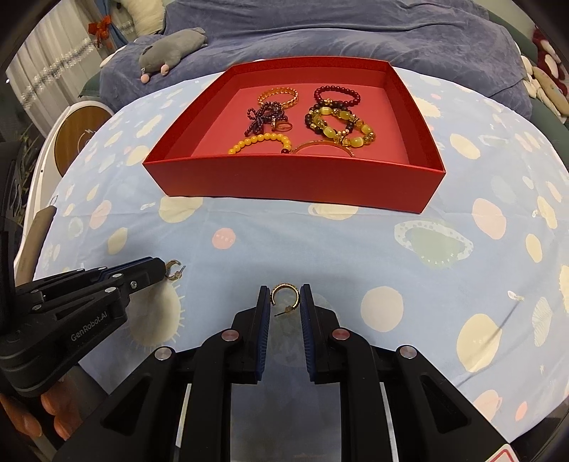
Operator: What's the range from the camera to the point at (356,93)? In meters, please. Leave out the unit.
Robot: 0.241
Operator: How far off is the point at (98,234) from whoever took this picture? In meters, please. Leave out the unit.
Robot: 0.204
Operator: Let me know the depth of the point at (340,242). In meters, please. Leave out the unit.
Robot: 0.155
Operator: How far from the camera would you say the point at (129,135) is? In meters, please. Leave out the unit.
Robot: 0.318
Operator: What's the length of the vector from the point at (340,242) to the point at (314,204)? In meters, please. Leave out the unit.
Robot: 0.038
